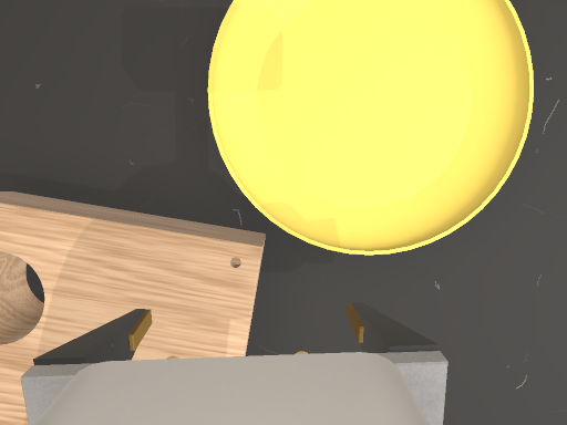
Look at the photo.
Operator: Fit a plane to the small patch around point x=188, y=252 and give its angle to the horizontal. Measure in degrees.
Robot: 0°
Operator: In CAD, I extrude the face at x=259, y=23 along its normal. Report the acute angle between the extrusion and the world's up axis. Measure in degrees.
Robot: 26°
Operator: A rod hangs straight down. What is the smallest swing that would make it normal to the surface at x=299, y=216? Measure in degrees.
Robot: 31°
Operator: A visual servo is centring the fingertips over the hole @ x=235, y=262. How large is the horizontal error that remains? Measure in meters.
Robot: 0.02 metres
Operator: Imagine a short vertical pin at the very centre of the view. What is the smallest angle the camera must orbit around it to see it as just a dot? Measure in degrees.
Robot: 3°
